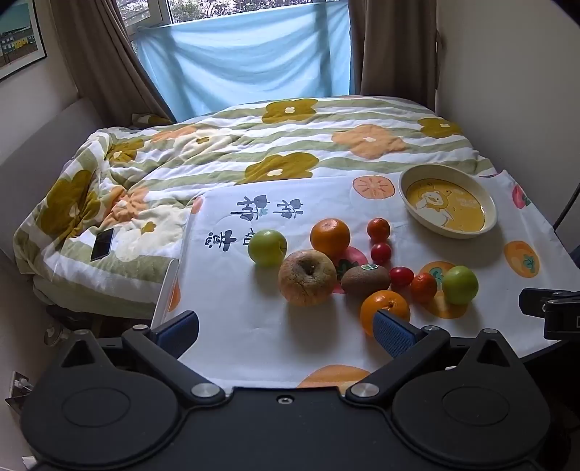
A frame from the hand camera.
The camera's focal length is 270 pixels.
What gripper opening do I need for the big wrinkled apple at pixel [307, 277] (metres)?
0.070 metres.
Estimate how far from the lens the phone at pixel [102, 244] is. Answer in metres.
0.761 metres.
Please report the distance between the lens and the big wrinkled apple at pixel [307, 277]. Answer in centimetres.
31.3 centimetres.
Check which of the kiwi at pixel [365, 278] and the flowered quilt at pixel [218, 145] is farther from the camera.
The flowered quilt.
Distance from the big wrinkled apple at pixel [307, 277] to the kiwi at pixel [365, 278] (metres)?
0.076 metres.
